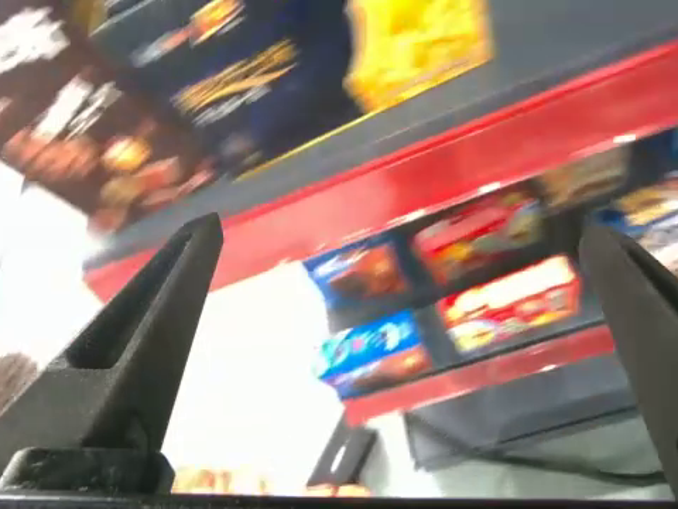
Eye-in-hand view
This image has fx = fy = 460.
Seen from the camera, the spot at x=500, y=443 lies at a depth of 91.2 centimeters.
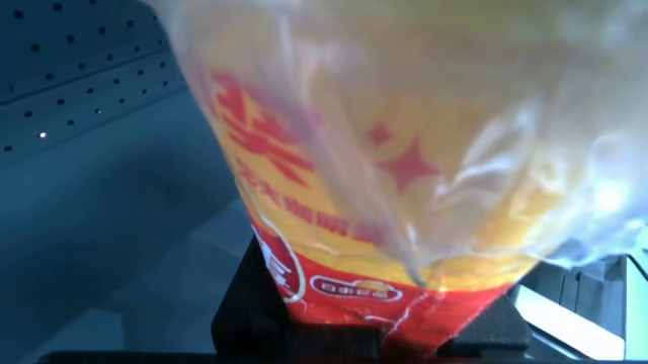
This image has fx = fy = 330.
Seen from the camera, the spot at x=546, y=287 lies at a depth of 41.1 centimeters.
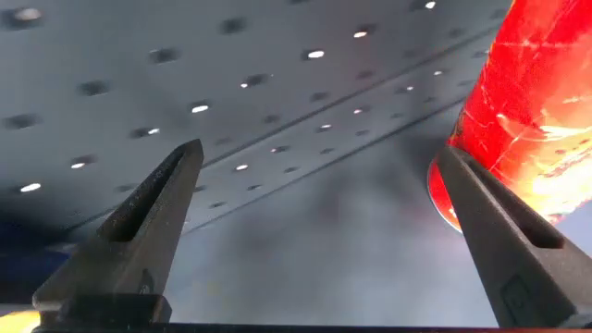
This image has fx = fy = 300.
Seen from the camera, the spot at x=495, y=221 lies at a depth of 8.8 centimeters.
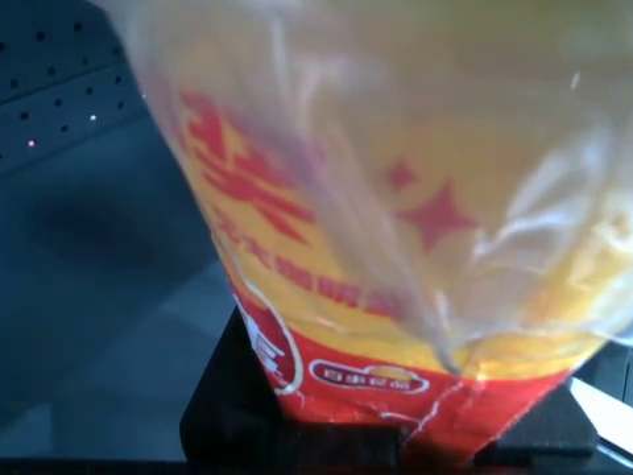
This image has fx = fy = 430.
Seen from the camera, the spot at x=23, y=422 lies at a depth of 22.7 centimeters.
